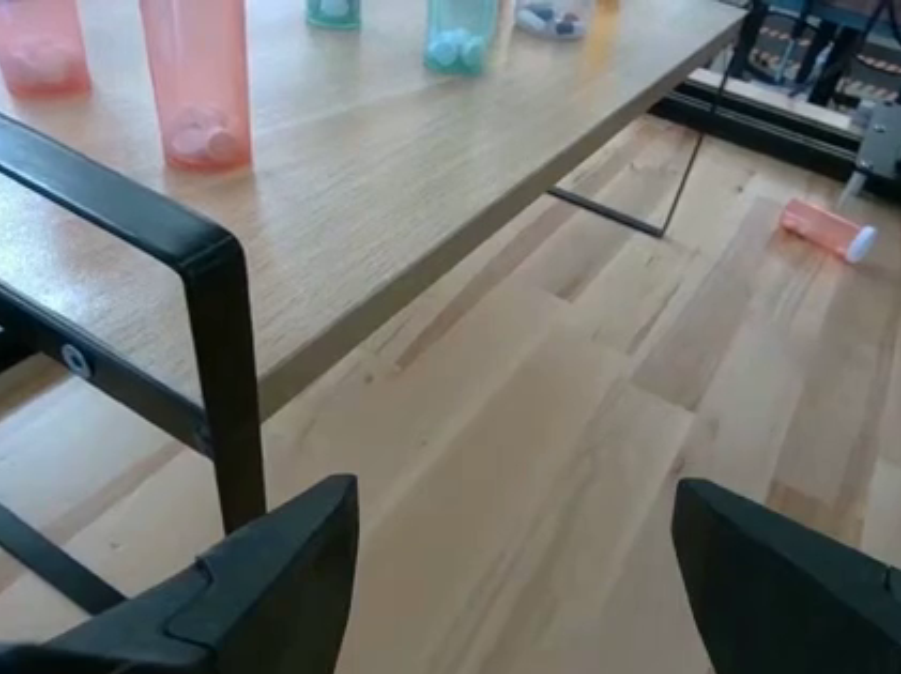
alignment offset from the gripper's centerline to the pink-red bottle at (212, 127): Left by 7.5 cm; up by 5.9 cm.
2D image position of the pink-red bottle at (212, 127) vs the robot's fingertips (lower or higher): Higher.
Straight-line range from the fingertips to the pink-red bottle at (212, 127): 13.3 cm.
